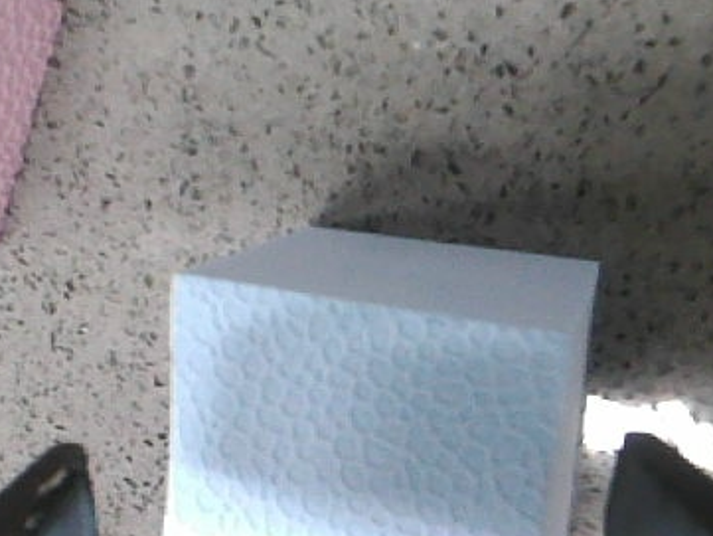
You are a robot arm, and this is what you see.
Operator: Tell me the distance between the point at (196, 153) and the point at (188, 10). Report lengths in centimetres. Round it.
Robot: ~3 centimeters
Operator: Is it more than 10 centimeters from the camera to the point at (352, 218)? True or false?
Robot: True
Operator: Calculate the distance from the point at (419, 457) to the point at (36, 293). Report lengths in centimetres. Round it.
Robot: About 12 centimeters, straight-line.
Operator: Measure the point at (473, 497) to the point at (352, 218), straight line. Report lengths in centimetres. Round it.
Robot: Close to 8 centimeters.
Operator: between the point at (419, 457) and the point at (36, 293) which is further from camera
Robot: The point at (36, 293) is further away.
